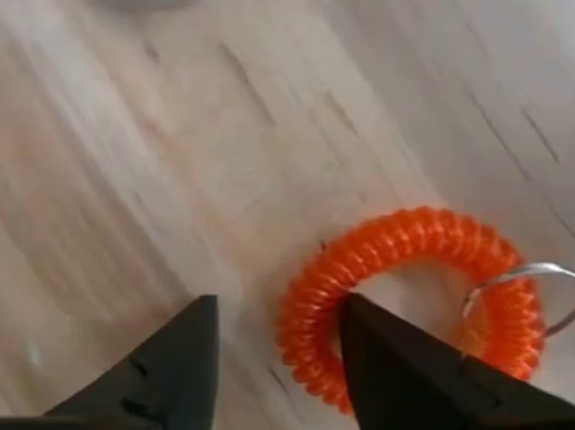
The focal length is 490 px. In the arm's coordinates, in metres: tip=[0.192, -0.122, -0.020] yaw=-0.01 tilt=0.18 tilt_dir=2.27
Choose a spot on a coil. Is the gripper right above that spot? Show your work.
Coil: at (308, 333)
Where the gripper would land: (282, 314)
Offset right in the picture ≈ 0.005 m
Offset up in the picture ≈ 0.001 m
Picture right, in the arm's axes = (cos(yaw), sin(yaw)) = (cos(-0.01), sin(-0.01)) = (1.000, -0.010)
Picture up, in the arm's axes = (-sin(yaw), cos(yaw)) = (0.010, 1.000)
Move = offset right * picture right + offset up * picture up = 0.005 * (1.000, -0.010) + 0.001 * (0.010, 1.000) = (0.005, 0.001) m
New position = tip + move = (0.192, -0.122) + (0.005, 0.001) = (0.197, -0.121) m
Distance to move = sqrt(0.005^2 + 0.001^2) = 0.005 m
Lined up (within 0.02 m)? 0.005 < 0.02, so yes
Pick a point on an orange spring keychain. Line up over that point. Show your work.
Orange spring keychain: at (412, 305)
Where the gripper would land: (282, 314)
Offset right in the picture ≈ 0.026 m
Offset up in the picture ≈ 0.006 m
Picture right, in the arm's axes = (cos(yaw), sin(yaw)) = (cos(-0.01), sin(-0.01)) = (1.000, -0.010)
Picture up, in the arm's axes = (-sin(yaw), cos(yaw)) = (0.010, 1.000)
Move = offset right * picture right + offset up * picture up = 0.026 * (1.000, -0.010) + 0.006 * (0.010, 1.000) = (0.026, 0.006) m
New position = tip + move = (0.192, -0.122) + (0.026, 0.006) = (0.218, -0.116) m
Distance to move = sqrt(0.026^2 + 0.006^2) = 0.027 m
Lined up before the move (within 0.02 m)? 0.027 >= 0.02, so no
